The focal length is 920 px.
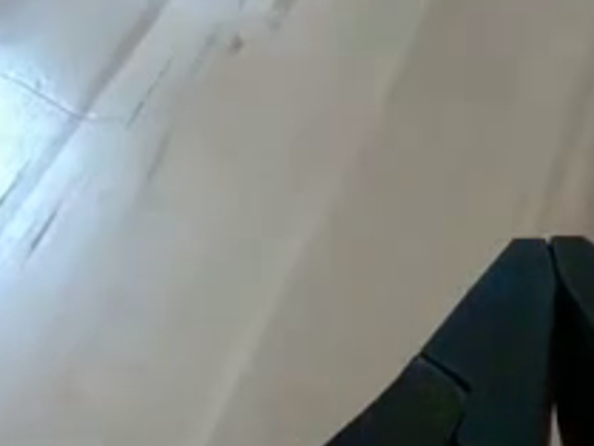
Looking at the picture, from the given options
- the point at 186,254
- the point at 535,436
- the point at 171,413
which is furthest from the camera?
the point at 186,254

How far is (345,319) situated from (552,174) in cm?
5.8

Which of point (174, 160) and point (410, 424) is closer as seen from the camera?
point (410, 424)

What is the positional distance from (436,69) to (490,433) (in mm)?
188

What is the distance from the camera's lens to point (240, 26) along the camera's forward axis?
0.277 metres

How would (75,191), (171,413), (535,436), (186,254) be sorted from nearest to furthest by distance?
(535,436) → (171,413) → (186,254) → (75,191)

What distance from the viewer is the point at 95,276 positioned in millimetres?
242

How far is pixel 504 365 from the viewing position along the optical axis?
0.235ft

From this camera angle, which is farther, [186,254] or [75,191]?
[75,191]

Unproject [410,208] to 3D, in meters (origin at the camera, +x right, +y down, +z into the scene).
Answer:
(0.027, -0.003, 0.219)

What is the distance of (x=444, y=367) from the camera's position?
0.072 metres

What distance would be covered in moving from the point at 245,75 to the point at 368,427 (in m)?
0.208

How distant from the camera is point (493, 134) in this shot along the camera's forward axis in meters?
0.221

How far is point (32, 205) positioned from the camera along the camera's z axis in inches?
10.43

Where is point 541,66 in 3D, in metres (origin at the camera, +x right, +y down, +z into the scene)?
(0.062, -0.040, 0.228)

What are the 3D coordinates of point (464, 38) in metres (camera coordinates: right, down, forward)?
(0.045, -0.050, 0.243)

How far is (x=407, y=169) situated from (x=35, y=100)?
0.125 m

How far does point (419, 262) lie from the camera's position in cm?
21.0

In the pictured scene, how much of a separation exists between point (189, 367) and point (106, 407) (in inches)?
0.77

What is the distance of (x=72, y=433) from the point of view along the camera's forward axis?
0.721 ft

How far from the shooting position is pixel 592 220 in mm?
199

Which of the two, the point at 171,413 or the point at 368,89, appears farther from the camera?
the point at 368,89

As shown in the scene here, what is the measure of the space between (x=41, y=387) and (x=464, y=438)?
18.3 cm
